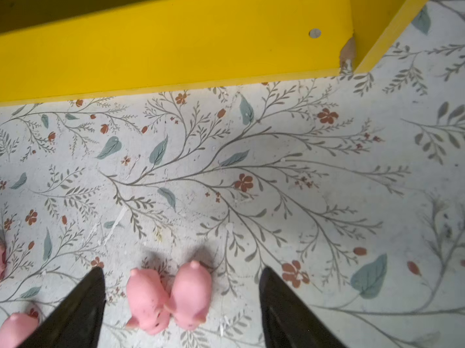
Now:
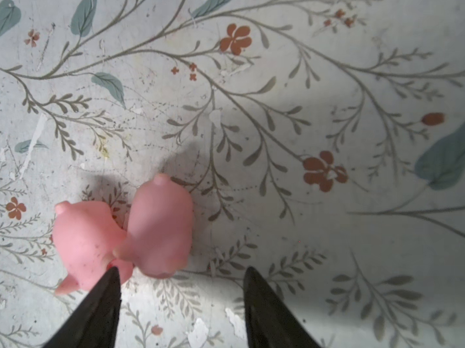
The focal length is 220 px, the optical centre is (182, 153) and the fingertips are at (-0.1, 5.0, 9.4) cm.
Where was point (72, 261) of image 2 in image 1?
[137, 307]
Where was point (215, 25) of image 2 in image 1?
[233, 172]
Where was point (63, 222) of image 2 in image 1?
[134, 281]
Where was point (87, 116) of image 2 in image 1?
[152, 212]
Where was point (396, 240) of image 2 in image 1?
[341, 330]
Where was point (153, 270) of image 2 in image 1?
[185, 322]
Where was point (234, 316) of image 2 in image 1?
out of view
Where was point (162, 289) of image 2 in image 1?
[186, 340]
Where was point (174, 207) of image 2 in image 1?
[201, 283]
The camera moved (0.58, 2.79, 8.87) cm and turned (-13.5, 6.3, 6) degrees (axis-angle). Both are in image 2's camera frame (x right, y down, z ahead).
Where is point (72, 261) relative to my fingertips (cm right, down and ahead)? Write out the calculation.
Match in image 1: (137, 307)
Lens distortion: small
Without the rotation = (137, 307) rotated by (13.5, -6.3, -6) degrees = (131, 247)
Parallax in x = 131 - 72 = 59 px
Pixels from centre = 131 - 182 = -51 px
Depth = (focal length * move right - pixels from centre * move ahead) / parallax = (220 * 0.58 - (-51) * 8.87) / 59 = (127.6 - (-452.37)) / 59 = 579.97 / 59 = 9.8 cm
Right of the camera: about -4.9 cm
Down from the camera: about 4.5 cm
Offset = (right, down, depth) - fingertips = (-4.9, 4.5, 9.8) - (-0.1, 5.0, 9.4) = (-4.8, -0.5, 0.4) cm
Would the fingertips close on that exact spot? maybe
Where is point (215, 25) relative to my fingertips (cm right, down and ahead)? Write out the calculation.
Match in image 1: (233, 172)
Lens distortion: small, but non-square pixels can throw off triangulation
Depth: about 11.6 cm
Right of the camera: about 1.8 cm
Down from the camera: about -6.3 cm
Offset = (right, down, depth) - fingertips = (1.8, -6.3, 11.6) - (-0.1, 5.0, 9.4) = (1.9, -11.3, 2.2) cm
Would the fingertips close on that exact spot? no
